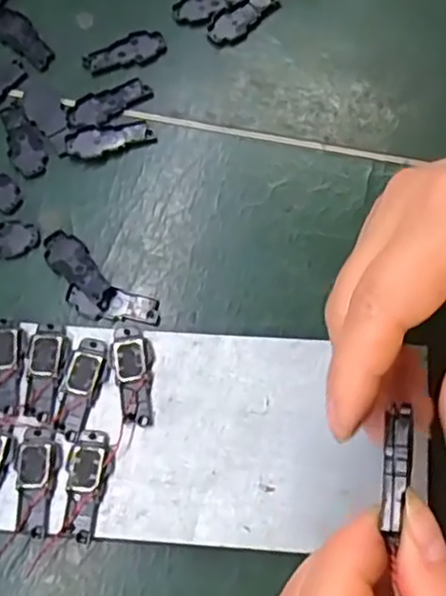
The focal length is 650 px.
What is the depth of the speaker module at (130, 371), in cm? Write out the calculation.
Opposite edges: (133, 329), (133, 423)
Real size ≈ 3.7 cm
Size in the image = 423 - 329 = 94 px
Depth = focal length · real size / size in the image = 650 · 3.7 / 94 = 25.6 cm
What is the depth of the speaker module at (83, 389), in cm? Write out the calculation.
Opposite edges: (98, 339), (65, 438)
Real size ≈ 4.1 cm
Size in the image = √((98 - 65)² + (438 - 339)²) = 104 px
Depth = focal length · real size / size in the image = 650 · 4.1 / 104 = 25.6 cm
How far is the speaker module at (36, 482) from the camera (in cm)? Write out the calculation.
Opposite edges: (43, 427), (30, 535)
Real size ≈ 4.1 cm
Size in the image = √((43 - 30)² + (535 - 427)²) = 109 px
Depth = focal length · real size / size in the image = 650 · 4.1 / 109 = 24.4 cm
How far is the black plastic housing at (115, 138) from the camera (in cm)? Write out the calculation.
Opposite edges: (65, 148), (155, 135)
Real size ≈ 4.2 cm
Size in the image = √((155 - 65)² + (148 - 135)²) = 91 px
Depth = focal length · real size / size in the image = 650 · 4.2 / 91 = 30.0 cm
